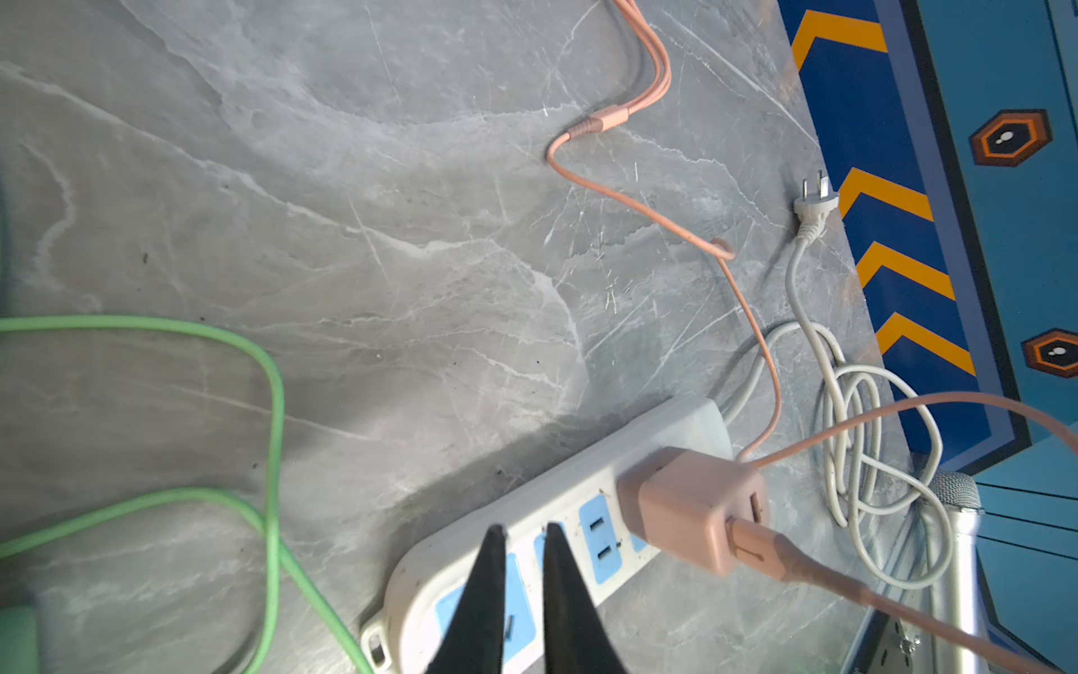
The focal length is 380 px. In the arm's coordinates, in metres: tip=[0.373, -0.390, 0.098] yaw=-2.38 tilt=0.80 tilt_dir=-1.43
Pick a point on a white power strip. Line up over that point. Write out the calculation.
White power strip: pixel (570, 495)
Going straight down, the gripper lands at: (433, 480)
Error right in the picture ≈ 0.052 m
Error up in the picture ≈ -0.007 m
Picture right, in the arm's axes = (cos(yaw), sin(yaw)) = (cos(-2.38), sin(-2.38)) = (-0.724, -0.690)
Picture up, in the arm's axes = (-sin(yaw), cos(yaw)) = (0.690, -0.724)
Move = error right × picture right + error up × picture up = 0.052 × (-0.724, -0.690) + (-0.007) × (0.690, -0.724) = (-0.042, -0.031) m
New position = tip + move = (0.373, -0.390) + (-0.042, -0.031) = (0.331, -0.421) m
Length of the move = √((-0.042)² + (-0.031)²) = 0.052 m
Lined up before the move (within 0.02 m)? 0.052 ≥ 0.02, so no
